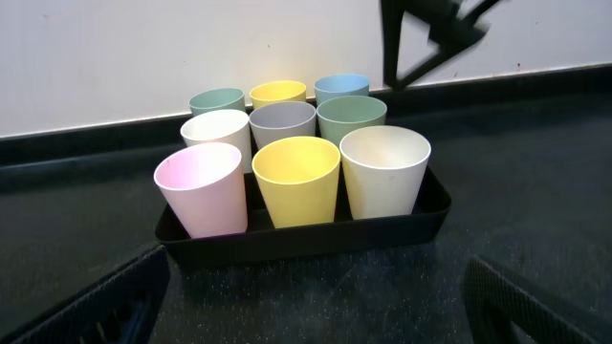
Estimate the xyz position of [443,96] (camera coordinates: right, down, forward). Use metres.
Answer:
(0.224, -0.120, 0.481)

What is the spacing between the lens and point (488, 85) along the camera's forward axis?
479 mm

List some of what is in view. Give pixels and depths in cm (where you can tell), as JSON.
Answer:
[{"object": "cups", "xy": [296, 177]}, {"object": "black tray", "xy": [307, 238], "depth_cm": 27.2}]

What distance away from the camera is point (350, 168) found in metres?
0.259

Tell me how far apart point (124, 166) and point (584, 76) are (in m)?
0.730

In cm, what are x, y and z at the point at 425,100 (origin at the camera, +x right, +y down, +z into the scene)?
(19.6, -11.2, 48.2)

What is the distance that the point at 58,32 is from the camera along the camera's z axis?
41.6 cm

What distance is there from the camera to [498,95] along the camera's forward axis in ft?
1.605

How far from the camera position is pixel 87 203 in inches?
15.68

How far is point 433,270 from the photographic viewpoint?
26.2cm

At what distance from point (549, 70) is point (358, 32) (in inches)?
12.64

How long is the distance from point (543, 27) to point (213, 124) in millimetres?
497

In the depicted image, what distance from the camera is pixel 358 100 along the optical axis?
35.9 centimetres

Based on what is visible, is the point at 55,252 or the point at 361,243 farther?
the point at 55,252

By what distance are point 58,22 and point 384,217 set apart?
18.99 inches

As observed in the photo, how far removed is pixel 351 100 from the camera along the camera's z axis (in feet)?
1.189

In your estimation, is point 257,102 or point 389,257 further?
point 257,102

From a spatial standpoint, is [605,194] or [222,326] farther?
[605,194]
